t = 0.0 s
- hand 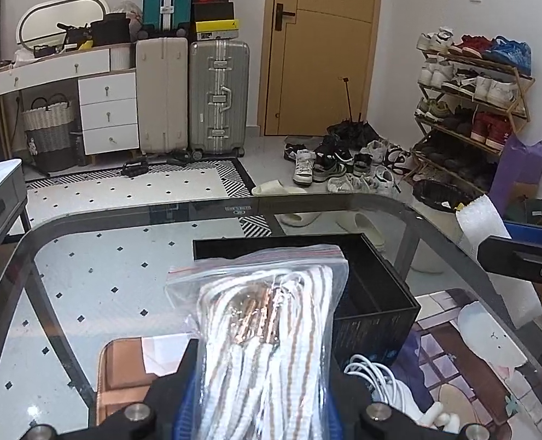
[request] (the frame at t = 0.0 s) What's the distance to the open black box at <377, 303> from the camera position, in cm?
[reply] From the lens, the open black box at <377, 303> is about 30.5 centimetres away.
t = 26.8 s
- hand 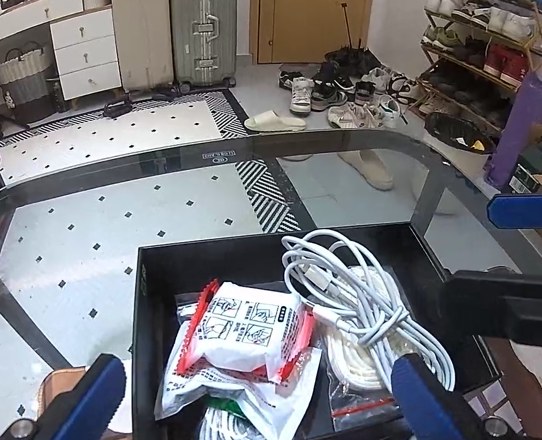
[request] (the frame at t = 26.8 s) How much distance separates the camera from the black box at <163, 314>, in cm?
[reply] Seen from the camera, the black box at <163, 314> lies at a depth of 18.8 centimetres.
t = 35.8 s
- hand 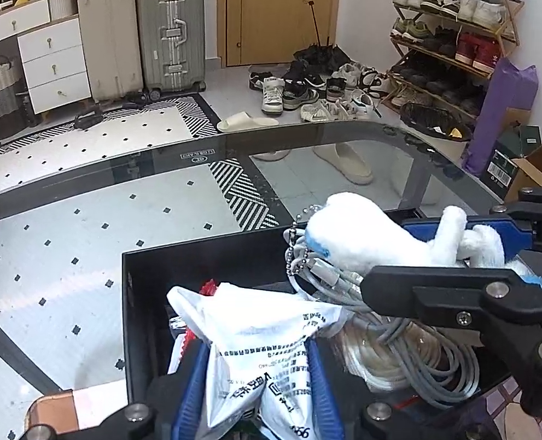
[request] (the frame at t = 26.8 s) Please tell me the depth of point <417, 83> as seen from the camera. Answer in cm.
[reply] The photo places point <417, 83> at a depth of 171.1 centimetres.
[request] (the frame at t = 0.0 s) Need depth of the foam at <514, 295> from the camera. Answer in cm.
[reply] The range from the camera to the foam at <514, 295> is 16.0 centimetres.
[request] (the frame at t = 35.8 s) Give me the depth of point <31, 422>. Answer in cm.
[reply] Judging by eye, point <31, 422> is 13.6 centimetres from the camera.
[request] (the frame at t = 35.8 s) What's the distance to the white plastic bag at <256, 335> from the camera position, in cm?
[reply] The range from the camera to the white plastic bag at <256, 335> is 12.3 centimetres.
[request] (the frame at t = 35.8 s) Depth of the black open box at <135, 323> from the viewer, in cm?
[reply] The depth of the black open box at <135, 323> is 13.3 centimetres.
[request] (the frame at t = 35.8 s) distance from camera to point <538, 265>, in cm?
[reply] In camera coordinates, point <538, 265> has a depth of 27.5 centimetres.
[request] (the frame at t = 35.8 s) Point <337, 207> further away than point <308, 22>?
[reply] No.
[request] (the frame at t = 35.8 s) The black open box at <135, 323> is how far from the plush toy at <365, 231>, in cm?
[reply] The straight-line distance between the plush toy at <365, 231> and the black open box at <135, 323> is 10.3 centimetres.
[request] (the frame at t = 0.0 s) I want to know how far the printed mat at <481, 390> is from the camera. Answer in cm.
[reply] The printed mat at <481, 390> sits 24.7 centimetres from the camera.
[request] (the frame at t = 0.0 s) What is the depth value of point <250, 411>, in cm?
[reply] The camera is separated from point <250, 411> by 8.3 centimetres.
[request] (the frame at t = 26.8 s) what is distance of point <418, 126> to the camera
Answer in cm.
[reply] The depth of point <418, 126> is 159.1 centimetres.
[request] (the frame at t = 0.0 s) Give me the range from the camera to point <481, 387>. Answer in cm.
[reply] Point <481, 387> sits 25.0 centimetres from the camera.
